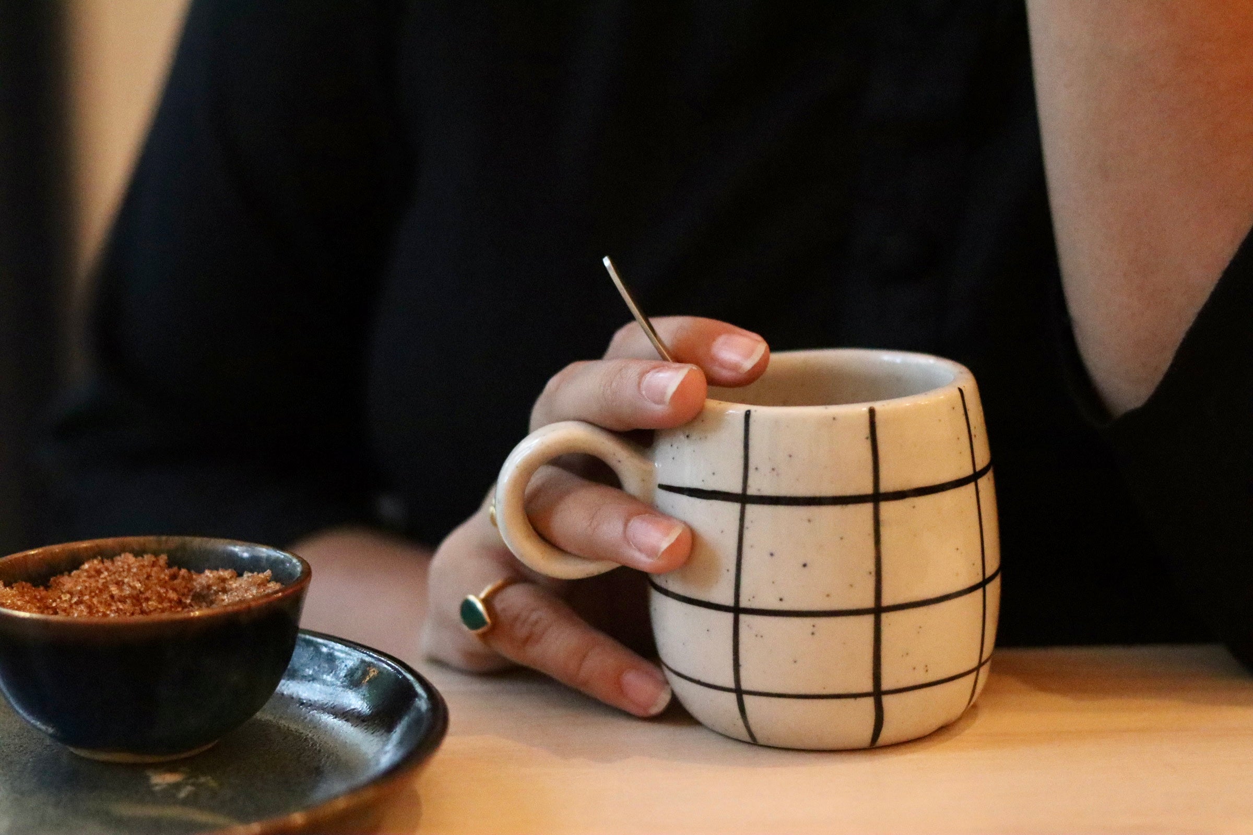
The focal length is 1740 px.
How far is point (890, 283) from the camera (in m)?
0.581
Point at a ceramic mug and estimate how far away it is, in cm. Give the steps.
Pixel: (811, 548)
Edges: (506, 462), (999, 601)
Span in pixels = √((999 - 506)² + (601 - 462)²) = 512 px
Real span ≈ 12.3 cm
Depth = focal length × real span / span in pixels = 1740 × 12.3 / 512 = 41.8 cm
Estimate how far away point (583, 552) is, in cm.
44.2
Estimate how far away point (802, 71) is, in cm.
60.5
